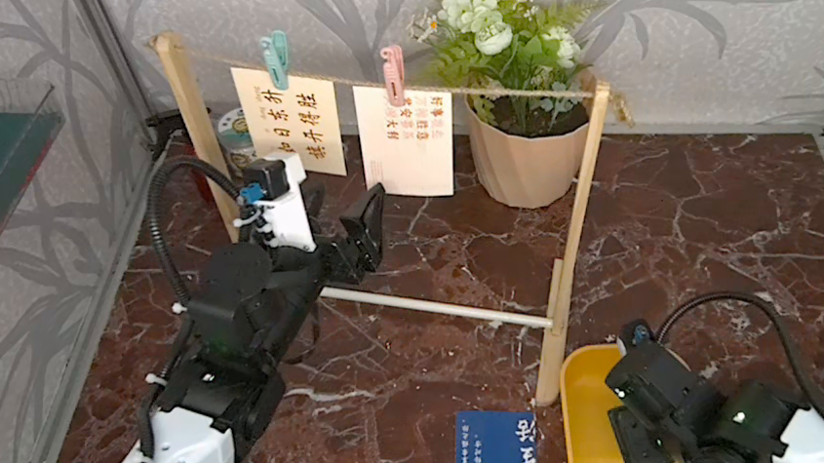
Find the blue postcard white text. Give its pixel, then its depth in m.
(496, 453), 0.879 m
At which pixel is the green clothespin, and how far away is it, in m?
(277, 54), 0.649 m
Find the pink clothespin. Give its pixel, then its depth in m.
(395, 67), 0.636 m
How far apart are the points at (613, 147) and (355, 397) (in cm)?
58.1
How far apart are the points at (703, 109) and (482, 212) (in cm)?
44.1
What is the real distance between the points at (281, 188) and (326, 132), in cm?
11.4
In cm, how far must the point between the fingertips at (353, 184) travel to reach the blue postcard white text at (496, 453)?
38.6
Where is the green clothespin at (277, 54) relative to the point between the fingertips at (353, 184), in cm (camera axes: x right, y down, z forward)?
-5.4, -11.7, -9.9
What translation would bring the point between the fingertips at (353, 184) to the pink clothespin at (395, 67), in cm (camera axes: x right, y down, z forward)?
5.4, -10.2, -11.2
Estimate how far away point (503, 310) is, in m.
1.01
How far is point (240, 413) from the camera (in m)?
0.57
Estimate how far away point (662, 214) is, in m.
1.11
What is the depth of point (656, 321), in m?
1.00
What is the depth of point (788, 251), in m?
1.08
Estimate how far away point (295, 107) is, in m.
0.71
